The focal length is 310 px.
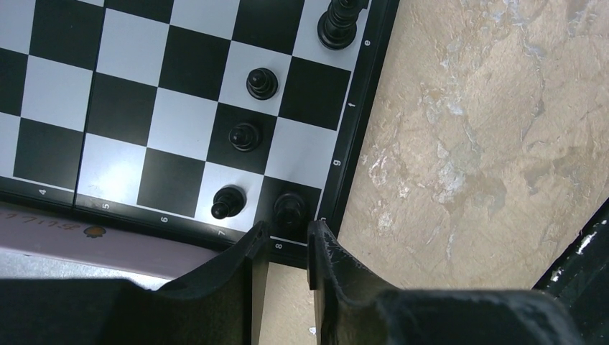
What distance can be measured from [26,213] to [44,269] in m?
0.06

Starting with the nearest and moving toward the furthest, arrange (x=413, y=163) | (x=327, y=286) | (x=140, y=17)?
(x=327, y=286)
(x=140, y=17)
(x=413, y=163)

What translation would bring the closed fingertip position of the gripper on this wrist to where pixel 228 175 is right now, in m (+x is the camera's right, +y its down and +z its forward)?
(-0.035, -0.025, 0.015)

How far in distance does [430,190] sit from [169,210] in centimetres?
14.9

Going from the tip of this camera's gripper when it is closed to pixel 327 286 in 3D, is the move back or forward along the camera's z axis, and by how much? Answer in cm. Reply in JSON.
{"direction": "back", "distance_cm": 7.1}

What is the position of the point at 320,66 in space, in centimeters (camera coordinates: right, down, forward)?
(0.6, -5.6, 15.8)

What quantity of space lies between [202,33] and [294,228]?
0.364 feet

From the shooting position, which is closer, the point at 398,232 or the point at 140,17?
the point at 140,17

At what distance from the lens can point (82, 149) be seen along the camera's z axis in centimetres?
15.9

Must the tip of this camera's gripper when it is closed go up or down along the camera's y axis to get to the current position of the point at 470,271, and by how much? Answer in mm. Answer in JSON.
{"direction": "down", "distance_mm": 35}

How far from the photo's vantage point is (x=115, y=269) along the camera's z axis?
0.13 m

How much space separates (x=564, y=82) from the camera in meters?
0.18

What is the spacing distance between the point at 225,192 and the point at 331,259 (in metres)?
0.08

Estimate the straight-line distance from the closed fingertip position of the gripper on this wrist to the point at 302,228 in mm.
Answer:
20

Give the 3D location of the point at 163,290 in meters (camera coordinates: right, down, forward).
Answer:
(-0.032, 0.025, 0.068)

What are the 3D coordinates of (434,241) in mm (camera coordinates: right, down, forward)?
(77, 41, 189)

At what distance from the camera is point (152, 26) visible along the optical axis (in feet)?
0.50

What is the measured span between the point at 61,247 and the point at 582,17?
299 mm

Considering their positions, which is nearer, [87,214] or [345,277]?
[345,277]

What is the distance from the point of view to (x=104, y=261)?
0.14m

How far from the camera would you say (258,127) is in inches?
6.33

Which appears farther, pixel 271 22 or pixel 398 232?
pixel 398 232

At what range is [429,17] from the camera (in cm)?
17.3

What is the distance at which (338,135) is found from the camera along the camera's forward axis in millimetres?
162

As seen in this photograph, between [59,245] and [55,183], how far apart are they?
39mm

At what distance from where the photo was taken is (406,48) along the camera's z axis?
175 mm

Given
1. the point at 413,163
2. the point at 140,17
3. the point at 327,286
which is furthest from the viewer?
the point at 413,163
